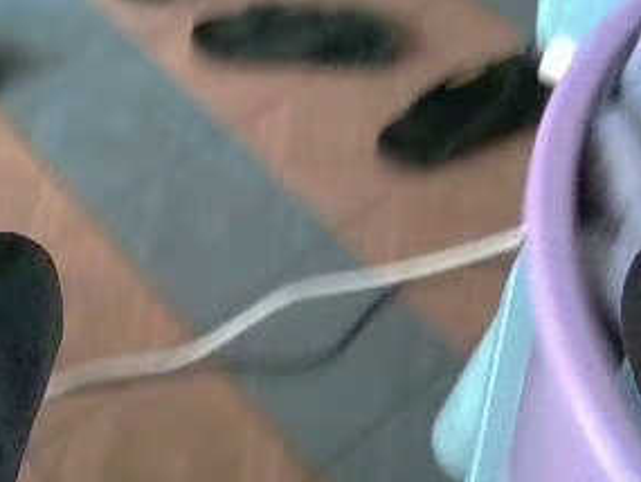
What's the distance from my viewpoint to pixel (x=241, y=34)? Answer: Approx. 1.059 metres
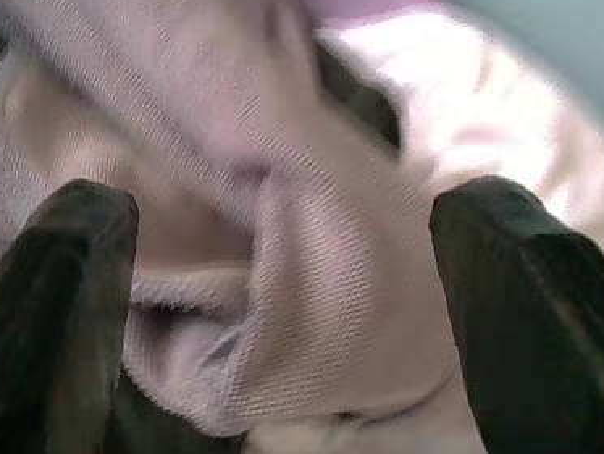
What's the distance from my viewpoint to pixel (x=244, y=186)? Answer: Approx. 0.140 metres
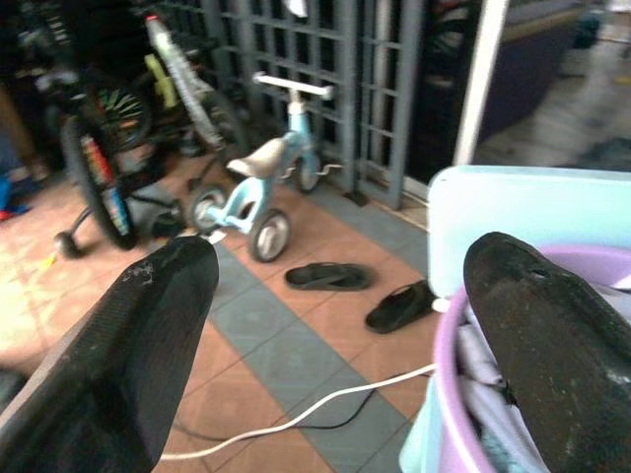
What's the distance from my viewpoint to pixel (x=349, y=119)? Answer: Approx. 1.278 metres
